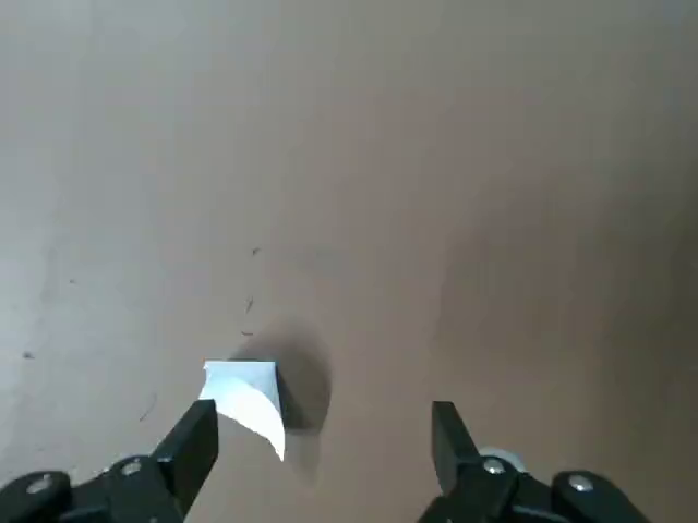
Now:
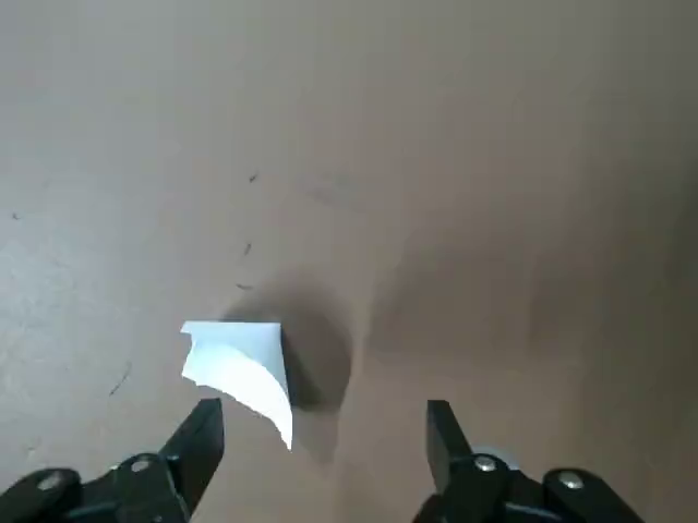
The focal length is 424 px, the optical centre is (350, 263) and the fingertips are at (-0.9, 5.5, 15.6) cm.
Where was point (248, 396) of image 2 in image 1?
[249, 420]
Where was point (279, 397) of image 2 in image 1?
[275, 419]
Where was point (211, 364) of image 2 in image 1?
[223, 392]
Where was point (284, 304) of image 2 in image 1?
[278, 347]
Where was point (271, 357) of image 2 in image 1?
[269, 388]
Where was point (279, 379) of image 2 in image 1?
[276, 405]
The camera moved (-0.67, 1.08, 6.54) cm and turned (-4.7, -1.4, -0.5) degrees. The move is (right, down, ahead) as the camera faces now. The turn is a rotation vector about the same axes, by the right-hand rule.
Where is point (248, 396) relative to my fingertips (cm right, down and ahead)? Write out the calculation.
Same point in image 1: (249, 420)
Lens distortion: small, but the shift is too small to rely on once the turn is undone
Depth ~ 21.0 cm
Right of the camera = (x - centre x) * depth / focal length = (248 - 350) * 21.0 / 424 = -5.1 cm
Down from the camera = (y - centre y) * depth / focal length = (396 - 263) * 21.0 / 424 = 6.6 cm
Offset = (right, down, depth) - fingertips = (-5.1, 6.6, 21.0) - (-0.9, 5.5, 15.6) = (-4.2, 1.1, 5.4) cm
Is that point where the fingertips would close? no
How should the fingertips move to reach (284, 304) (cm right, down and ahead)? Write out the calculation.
Same point in image 1: (278, 347)
Lens distortion: small
Without the rotation = (278, 347) rotated by (4.7, 1.4, 0.5) degrees = (289, 311)
Shift in y = 311 - 304 = 7 px, too small to triangulate
Depth ~ 21.8 cm
Right of the camera = (x - centre x) * depth / focal length = (284 - 350) * 21.8 / 424 = -3.4 cm
Down from the camera = (y - centre y) * depth / focal length = (304 - 263) * 21.8 / 424 = 2.1 cm
Offset = (right, down, depth) - fingertips = (-3.4, 2.1, 21.8) - (-0.9, 5.5, 15.6) = (-2.5, -3.4, 6.2) cm
Is that point where the fingertips would close? no
